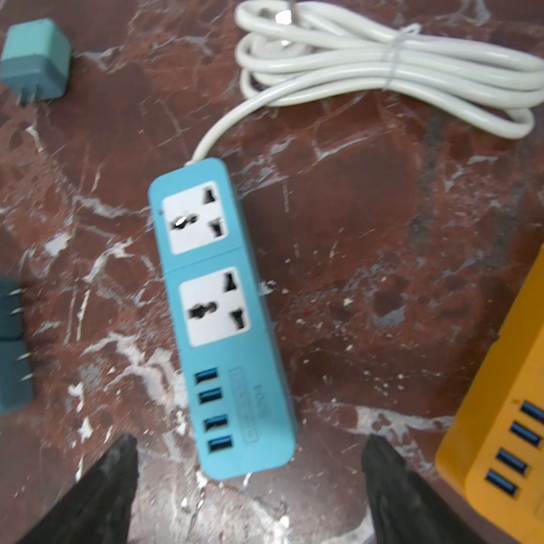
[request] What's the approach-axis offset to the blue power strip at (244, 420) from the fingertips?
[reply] 45 millimeters.
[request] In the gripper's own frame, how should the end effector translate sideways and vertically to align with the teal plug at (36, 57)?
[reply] 161 millimeters to the left / 121 millimeters up.
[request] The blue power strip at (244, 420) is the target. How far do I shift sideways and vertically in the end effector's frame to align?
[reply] 2 millimeters to the left / 42 millimeters down.
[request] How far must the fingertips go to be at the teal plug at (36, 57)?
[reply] 290 millimeters.
